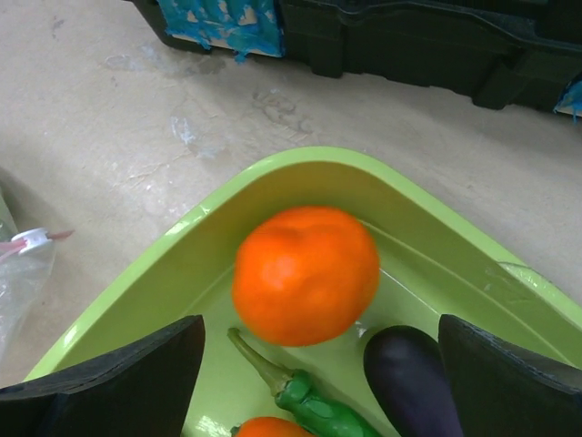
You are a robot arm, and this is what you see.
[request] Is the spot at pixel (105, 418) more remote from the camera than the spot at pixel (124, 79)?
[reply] No
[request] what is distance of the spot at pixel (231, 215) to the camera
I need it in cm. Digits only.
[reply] 20.8
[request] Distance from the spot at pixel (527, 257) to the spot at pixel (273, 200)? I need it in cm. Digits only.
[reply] 17.4
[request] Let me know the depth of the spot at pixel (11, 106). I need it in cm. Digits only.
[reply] 31.4
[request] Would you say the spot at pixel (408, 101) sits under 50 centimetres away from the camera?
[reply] Yes
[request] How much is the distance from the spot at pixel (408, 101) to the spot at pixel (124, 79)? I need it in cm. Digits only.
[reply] 21.4
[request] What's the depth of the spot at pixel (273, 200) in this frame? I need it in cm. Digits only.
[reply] 21.9
